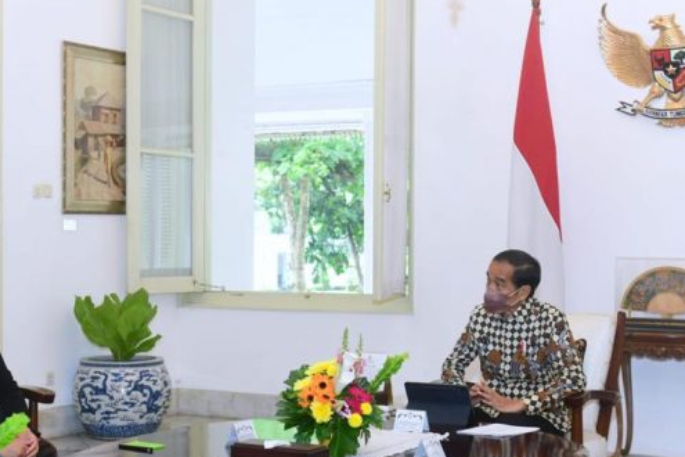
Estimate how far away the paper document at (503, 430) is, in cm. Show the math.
Edges: (457, 431), (538, 430)
True span ≈ 27.5 cm
Span in the image = √((538 - 457)² + (431 - 430)²) = 81 px
Focal length ≈ 1230 px
Distance = focal length · true span / span in the image = 1230 · 27.5 / 81 = 417.6 cm
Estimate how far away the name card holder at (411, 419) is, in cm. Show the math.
Edges: (394, 420), (428, 423)
True span ≈ 11.5 cm
Span in the image = √((428 - 394)² + (423 - 420)²) = 34 px
Distance = focal length · true span / span in the image = 1230 · 11.5 / 34 = 416.0 cm
